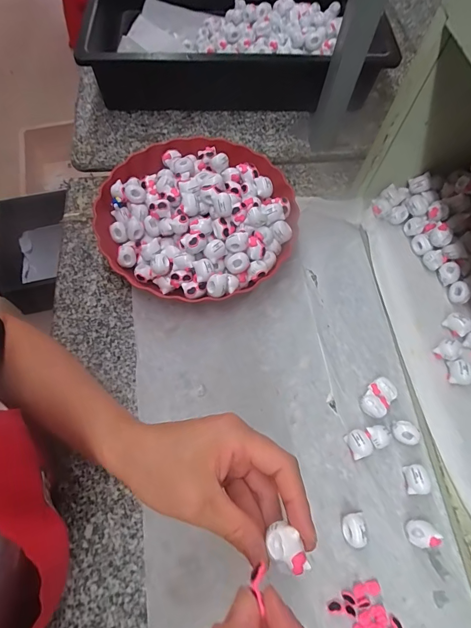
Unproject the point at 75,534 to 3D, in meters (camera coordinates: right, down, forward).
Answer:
(-0.150, 0.204, 0.333)

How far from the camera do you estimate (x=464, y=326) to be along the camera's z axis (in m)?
0.41

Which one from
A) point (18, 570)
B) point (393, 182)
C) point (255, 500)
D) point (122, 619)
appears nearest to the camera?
point (18, 570)

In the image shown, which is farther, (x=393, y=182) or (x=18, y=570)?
(x=393, y=182)

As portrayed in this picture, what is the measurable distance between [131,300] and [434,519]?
1.261 ft

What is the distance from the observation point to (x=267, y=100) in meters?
0.56

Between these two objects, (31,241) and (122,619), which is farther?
(31,241)

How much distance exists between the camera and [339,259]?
1.555ft

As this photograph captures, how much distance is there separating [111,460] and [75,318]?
238 mm

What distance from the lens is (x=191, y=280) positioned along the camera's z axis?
406 millimetres

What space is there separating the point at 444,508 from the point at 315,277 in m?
0.27

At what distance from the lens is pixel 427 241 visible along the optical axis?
447mm

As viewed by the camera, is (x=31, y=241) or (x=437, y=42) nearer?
(x=437, y=42)

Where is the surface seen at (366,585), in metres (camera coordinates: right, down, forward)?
(0.113, 0.237, 0.334)

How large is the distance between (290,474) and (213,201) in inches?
11.66

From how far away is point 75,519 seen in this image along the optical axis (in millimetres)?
339

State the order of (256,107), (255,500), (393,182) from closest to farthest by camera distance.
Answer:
(255,500) < (393,182) < (256,107)

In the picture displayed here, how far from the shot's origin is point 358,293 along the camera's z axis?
0.46 m

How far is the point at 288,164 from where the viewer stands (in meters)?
0.54

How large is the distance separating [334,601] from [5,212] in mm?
1472

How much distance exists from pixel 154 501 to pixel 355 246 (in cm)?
39.2

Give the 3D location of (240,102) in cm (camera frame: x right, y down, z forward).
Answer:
(0.6, -33.8, 56.1)

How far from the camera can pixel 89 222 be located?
1.572 feet
